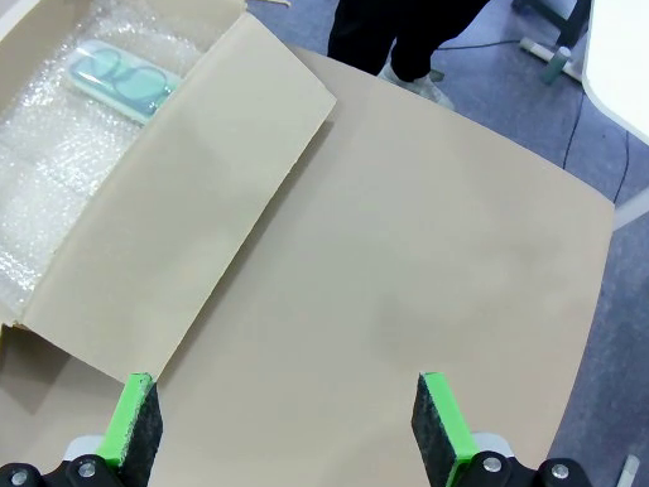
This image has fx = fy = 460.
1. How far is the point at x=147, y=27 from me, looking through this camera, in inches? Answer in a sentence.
The depth of the point at x=147, y=27 is 18.8 inches.
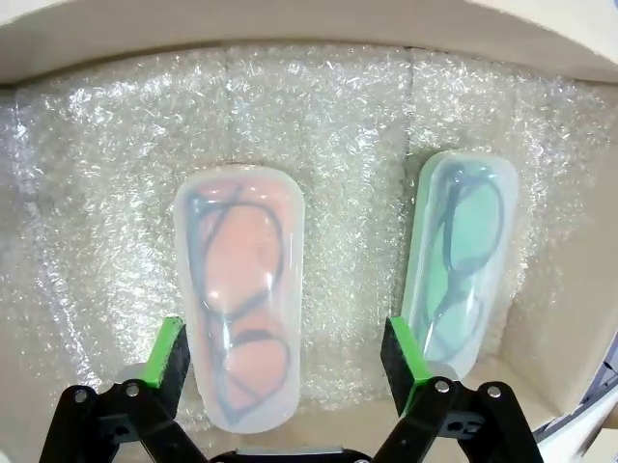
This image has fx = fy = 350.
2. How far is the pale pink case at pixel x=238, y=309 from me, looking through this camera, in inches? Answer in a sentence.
The depth of the pale pink case at pixel x=238, y=309 is 7.2 inches.
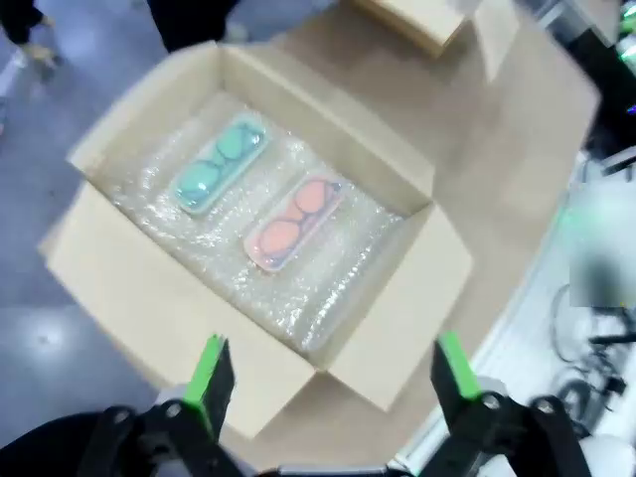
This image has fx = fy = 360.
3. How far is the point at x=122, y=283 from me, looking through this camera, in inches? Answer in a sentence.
The depth of the point at x=122, y=283 is 14.3 inches.
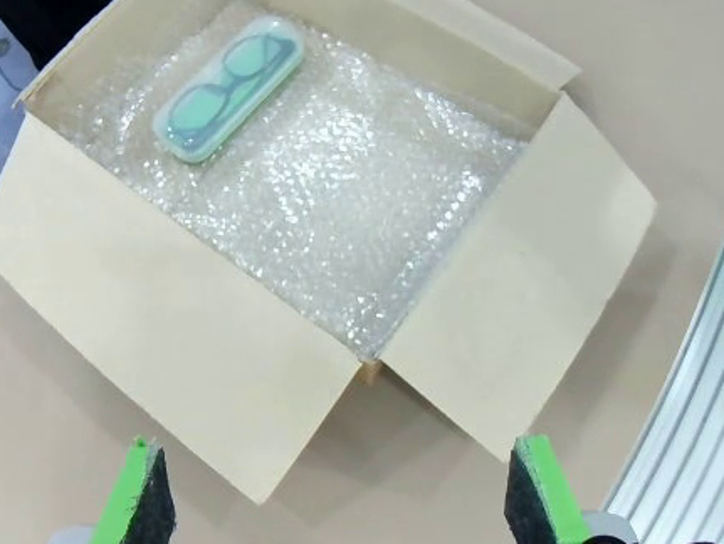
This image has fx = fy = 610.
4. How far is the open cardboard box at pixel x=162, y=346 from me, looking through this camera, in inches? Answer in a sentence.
The depth of the open cardboard box at pixel x=162, y=346 is 16.1 inches.
